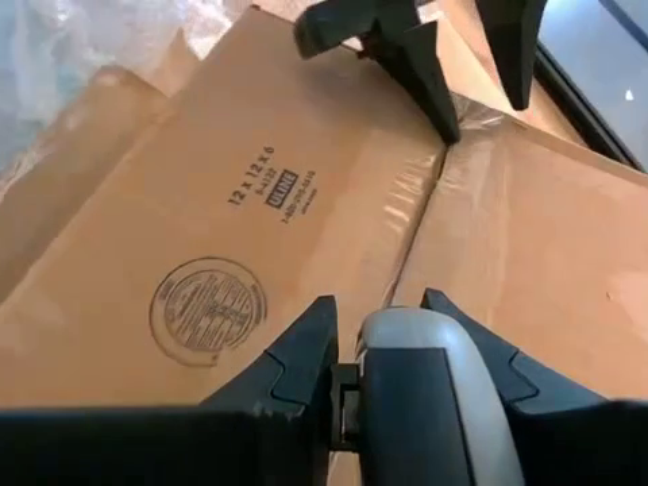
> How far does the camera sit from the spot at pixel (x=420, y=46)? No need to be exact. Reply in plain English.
Measured from the camera, the spot at pixel (x=420, y=46) is 214 mm away.
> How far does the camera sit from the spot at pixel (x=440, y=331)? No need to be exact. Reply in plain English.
Measured from the camera, the spot at pixel (x=440, y=331) is 66 mm away.
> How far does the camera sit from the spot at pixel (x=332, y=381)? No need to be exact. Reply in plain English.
Measured from the camera, the spot at pixel (x=332, y=381) is 78 mm away.
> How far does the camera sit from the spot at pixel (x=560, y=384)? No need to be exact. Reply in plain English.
Measured from the camera, the spot at pixel (x=560, y=384) is 62 mm away.
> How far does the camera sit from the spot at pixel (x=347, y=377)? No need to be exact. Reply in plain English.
Measured from the camera, the spot at pixel (x=347, y=377) is 77 mm away.
